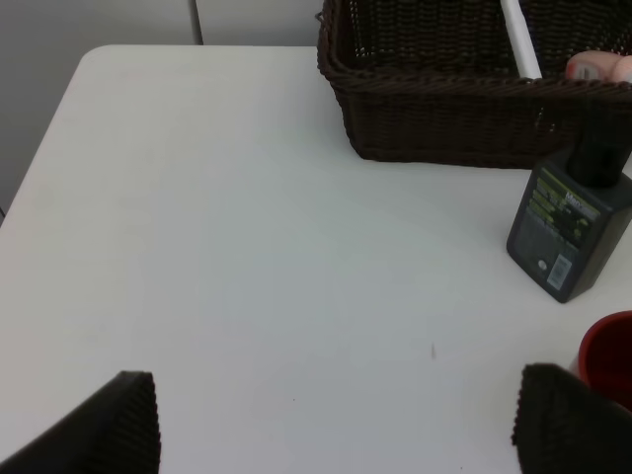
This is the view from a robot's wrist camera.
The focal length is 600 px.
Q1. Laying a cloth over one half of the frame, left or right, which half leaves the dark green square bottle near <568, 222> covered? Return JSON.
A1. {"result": "right"}

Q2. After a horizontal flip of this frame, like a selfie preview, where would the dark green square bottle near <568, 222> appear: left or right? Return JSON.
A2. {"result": "left"}

